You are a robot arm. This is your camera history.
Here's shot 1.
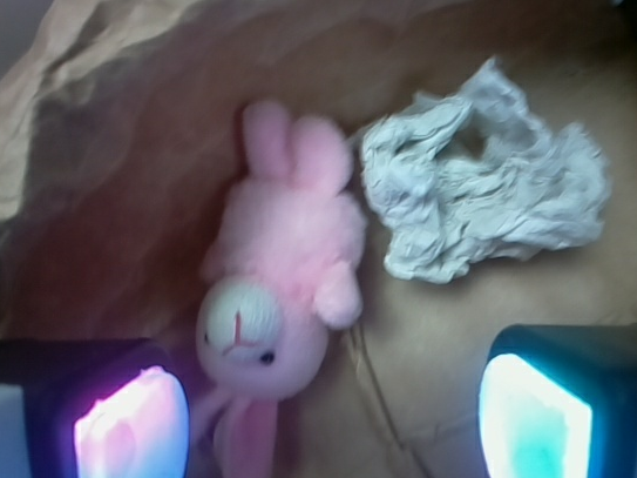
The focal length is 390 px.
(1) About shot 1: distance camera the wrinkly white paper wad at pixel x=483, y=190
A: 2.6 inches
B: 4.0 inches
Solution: B
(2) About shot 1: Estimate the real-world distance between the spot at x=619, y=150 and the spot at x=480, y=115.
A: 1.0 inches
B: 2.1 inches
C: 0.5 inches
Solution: B
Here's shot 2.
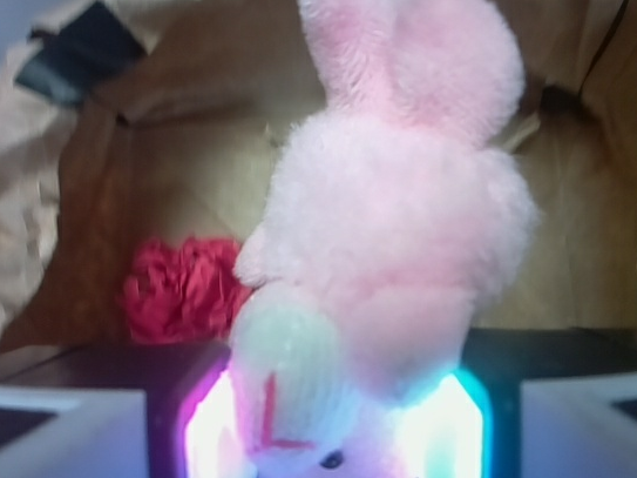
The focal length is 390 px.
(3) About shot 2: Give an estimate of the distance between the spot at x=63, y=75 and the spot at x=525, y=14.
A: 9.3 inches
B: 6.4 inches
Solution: B
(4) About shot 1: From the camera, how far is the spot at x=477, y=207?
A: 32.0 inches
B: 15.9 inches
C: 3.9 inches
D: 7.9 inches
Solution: C
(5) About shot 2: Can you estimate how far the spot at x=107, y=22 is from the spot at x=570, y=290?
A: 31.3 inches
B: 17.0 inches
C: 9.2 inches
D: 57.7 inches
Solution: C
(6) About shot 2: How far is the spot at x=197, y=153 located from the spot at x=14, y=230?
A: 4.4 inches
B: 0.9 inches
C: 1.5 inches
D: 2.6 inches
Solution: A
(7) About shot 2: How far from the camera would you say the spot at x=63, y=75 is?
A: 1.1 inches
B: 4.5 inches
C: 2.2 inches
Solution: B
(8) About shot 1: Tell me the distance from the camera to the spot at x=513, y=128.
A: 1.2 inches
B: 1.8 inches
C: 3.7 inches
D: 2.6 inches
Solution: C
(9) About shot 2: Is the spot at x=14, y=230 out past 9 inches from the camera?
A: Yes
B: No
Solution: B
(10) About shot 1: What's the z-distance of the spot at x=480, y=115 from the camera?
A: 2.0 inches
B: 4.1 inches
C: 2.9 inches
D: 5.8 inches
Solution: B
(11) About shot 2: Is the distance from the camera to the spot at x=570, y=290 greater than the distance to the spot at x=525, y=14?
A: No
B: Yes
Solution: B
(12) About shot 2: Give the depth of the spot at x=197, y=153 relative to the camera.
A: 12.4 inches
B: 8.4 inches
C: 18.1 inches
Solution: B
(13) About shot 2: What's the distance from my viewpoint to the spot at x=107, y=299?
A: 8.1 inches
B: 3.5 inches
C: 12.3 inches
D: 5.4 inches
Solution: A
